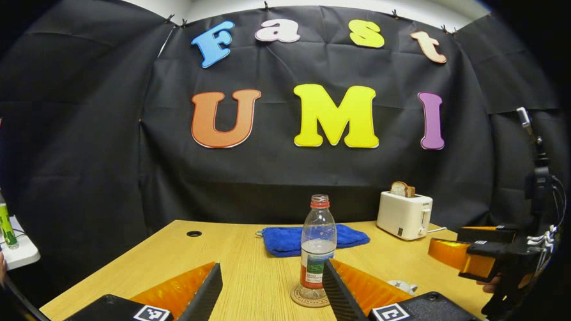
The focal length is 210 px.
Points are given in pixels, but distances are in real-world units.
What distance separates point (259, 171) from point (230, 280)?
0.47 meters

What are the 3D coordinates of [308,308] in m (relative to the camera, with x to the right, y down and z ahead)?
(0.043, 0.279, 0.256)

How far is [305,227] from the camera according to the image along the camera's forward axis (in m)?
0.30

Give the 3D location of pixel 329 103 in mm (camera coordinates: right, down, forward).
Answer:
(175, -264, 779)

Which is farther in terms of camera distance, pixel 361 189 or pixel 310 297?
pixel 361 189

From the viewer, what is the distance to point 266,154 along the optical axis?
2.494 feet

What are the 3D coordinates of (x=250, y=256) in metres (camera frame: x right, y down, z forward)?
(-0.090, 0.277, 0.464)

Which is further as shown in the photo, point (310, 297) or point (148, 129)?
point (148, 129)

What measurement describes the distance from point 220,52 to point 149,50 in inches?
15.58

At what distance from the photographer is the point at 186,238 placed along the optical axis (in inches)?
20.89

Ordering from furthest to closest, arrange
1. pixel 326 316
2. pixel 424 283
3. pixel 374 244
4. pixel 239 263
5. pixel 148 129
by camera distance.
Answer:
pixel 148 129 > pixel 374 244 > pixel 239 263 > pixel 424 283 > pixel 326 316

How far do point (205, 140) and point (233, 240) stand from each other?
1.469ft

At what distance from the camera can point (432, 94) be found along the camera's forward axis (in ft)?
2.42

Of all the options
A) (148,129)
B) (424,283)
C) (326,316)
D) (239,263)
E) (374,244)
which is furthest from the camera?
(148,129)

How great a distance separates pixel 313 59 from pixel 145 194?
98.2cm

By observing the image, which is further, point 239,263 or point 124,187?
point 124,187

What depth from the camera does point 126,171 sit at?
2.096ft

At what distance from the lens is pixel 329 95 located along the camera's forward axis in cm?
78.5

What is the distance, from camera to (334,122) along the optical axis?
771 mm

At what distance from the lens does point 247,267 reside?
40.1 cm

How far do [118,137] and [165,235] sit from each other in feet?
1.60

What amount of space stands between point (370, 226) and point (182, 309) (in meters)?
0.79

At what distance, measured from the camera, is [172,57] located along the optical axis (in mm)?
826
